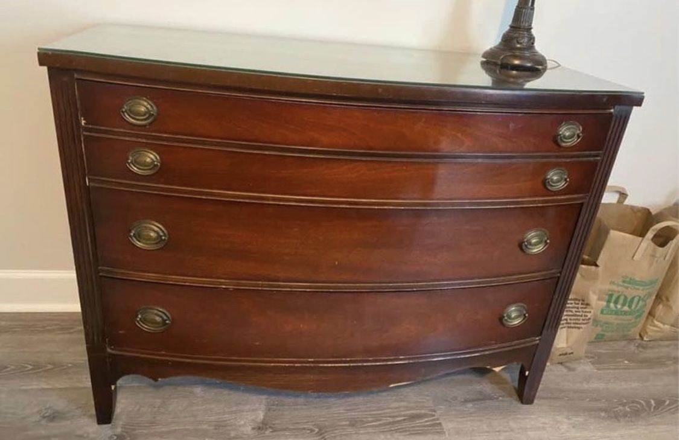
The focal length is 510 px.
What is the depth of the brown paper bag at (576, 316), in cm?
173.4
